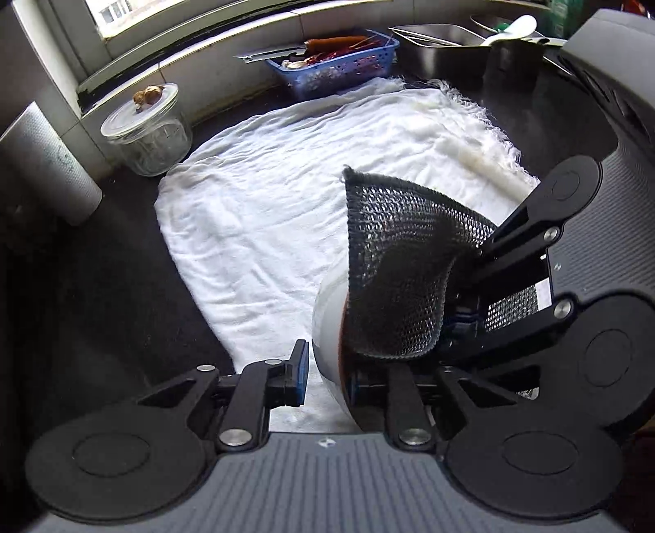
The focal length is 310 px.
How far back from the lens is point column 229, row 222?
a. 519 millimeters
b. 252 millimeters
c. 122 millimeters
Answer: b
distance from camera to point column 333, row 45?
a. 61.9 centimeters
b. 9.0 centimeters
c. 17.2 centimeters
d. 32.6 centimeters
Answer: d
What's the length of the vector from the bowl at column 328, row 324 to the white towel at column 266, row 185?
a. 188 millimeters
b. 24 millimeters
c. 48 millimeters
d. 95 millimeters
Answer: a
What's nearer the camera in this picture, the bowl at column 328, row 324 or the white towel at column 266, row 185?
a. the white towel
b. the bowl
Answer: b
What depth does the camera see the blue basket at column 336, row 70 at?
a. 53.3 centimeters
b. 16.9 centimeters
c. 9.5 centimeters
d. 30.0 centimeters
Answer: d
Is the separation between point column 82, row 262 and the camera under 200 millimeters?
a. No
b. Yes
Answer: a
